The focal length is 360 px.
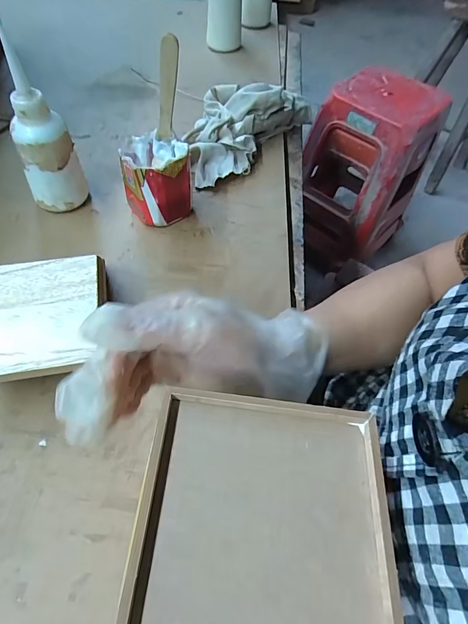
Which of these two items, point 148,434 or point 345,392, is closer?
point 148,434

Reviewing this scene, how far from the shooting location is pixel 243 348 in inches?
8.40

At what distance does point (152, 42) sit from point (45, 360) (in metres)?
0.825

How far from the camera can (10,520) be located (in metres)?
0.239

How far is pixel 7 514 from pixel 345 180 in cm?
151.3

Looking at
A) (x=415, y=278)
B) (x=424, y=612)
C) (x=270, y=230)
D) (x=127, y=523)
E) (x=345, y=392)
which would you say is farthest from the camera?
(x=270, y=230)

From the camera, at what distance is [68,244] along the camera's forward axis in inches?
15.08

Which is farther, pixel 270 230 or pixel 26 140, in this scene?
pixel 270 230

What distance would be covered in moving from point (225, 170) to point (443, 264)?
26.3cm

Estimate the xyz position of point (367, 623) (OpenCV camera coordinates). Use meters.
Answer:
(0.054, 0.127, 0.151)

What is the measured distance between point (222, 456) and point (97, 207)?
1.147ft

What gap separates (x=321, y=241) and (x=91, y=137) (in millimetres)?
920

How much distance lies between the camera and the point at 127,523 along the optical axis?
246 millimetres

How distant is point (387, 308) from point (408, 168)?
947 millimetres

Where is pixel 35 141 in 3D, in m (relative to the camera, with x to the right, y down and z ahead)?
(-0.194, -0.166, 0.341)

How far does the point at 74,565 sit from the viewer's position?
229 mm

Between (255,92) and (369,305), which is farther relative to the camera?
(255,92)

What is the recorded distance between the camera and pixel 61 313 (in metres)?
0.271

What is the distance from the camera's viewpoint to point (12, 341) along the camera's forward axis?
25.4 centimetres

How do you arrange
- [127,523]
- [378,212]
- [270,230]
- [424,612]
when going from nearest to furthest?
[424,612] < [127,523] < [270,230] < [378,212]

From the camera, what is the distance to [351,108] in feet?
3.308

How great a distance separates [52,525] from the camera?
0.786ft

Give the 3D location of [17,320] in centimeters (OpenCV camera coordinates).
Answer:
(-16.6, 0.6, 26.5)
